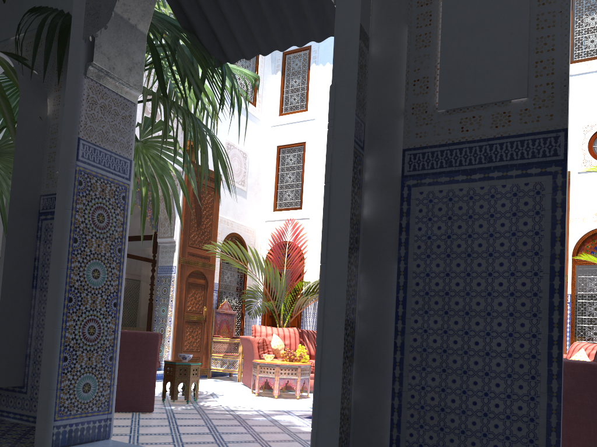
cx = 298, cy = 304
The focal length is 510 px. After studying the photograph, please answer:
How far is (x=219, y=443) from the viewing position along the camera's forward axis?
2653mm

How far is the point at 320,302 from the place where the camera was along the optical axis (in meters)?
1.42

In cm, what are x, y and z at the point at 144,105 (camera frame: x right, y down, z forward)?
(-71, -92, 235)

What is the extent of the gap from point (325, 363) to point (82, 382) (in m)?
1.13

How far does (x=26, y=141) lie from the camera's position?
2.44 meters

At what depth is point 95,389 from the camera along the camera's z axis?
6.82 ft

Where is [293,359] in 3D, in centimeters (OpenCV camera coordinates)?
(-5, 54, 496)

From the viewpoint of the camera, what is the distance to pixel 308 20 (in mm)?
2592

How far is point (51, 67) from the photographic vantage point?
2552 millimetres

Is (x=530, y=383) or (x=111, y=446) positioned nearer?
(x=530, y=383)

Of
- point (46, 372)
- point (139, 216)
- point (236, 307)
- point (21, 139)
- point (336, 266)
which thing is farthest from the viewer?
point (139, 216)

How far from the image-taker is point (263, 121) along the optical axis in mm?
7405

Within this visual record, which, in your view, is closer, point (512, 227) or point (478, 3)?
point (512, 227)

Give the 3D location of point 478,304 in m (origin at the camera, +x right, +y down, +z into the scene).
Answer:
(0.53, 0.00, 1.50)

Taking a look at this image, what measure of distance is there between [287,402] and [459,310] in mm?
3096

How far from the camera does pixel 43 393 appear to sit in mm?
1940

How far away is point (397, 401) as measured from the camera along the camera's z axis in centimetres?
158

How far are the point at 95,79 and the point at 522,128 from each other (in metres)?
1.61

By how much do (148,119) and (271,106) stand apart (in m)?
4.44

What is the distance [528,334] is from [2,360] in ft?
7.29

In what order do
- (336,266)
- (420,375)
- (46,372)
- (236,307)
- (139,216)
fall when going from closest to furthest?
(336,266), (420,375), (46,372), (236,307), (139,216)

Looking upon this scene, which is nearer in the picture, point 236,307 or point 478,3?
point 478,3

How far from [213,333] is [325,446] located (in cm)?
505
